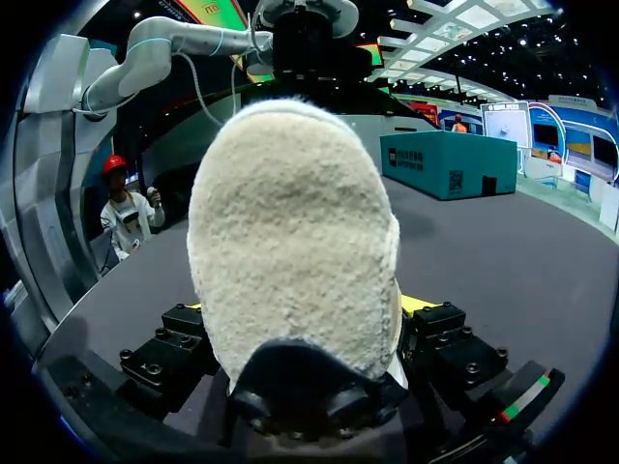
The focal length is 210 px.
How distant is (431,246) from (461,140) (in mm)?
270

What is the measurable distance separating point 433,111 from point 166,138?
7.03 meters

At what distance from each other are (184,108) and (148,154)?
908 mm

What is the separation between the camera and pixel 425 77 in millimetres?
4663

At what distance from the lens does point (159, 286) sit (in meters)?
0.19

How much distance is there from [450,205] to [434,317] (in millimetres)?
337

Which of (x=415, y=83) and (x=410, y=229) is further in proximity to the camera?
(x=415, y=83)

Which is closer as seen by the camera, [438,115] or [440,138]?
[440,138]

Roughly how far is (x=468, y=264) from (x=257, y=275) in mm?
206

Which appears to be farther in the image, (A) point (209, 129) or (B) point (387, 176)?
(A) point (209, 129)

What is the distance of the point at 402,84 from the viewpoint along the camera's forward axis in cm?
482.7

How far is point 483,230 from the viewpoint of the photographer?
21.5cm

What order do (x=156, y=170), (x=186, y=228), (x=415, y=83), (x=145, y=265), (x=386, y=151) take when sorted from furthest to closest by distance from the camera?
1. (x=415, y=83)
2. (x=156, y=170)
3. (x=386, y=151)
4. (x=186, y=228)
5. (x=145, y=265)

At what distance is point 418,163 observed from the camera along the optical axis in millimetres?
422

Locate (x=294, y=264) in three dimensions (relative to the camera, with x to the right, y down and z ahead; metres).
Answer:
(-0.004, 0.010, 0.049)

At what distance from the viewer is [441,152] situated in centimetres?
32.5

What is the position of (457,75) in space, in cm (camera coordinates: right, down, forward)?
(486.2, -488.6, 413.2)

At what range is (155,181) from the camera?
243.1cm

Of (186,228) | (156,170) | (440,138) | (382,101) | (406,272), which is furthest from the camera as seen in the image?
(156,170)

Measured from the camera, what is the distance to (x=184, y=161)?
238.9 cm

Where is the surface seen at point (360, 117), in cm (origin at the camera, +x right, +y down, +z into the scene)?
(61.2, -132.7, 229.1)

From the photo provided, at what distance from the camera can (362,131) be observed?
236.0cm
